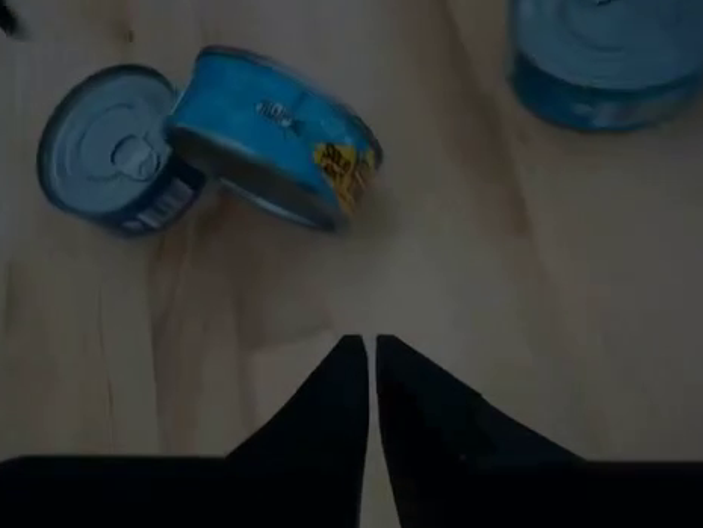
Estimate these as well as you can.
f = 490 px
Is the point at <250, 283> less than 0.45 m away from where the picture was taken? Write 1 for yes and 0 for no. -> 1
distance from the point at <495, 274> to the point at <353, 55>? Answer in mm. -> Roughly 139 mm.
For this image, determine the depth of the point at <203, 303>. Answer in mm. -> Roughly 237 mm.
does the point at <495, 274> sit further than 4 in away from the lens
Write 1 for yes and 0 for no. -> 1
